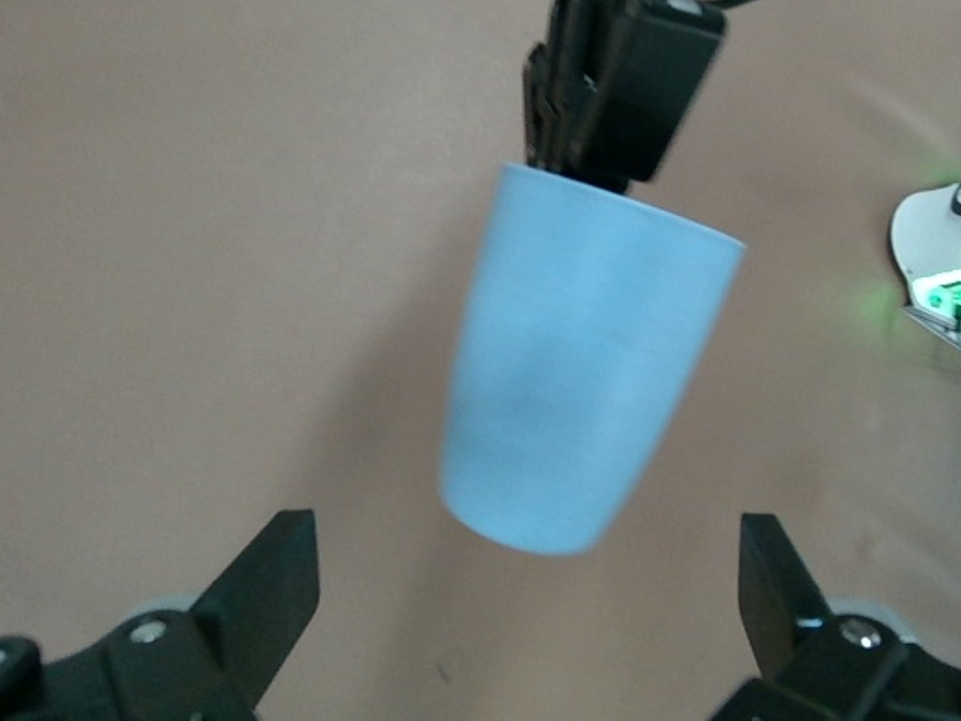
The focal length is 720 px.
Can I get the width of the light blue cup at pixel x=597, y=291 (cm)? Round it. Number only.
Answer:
7
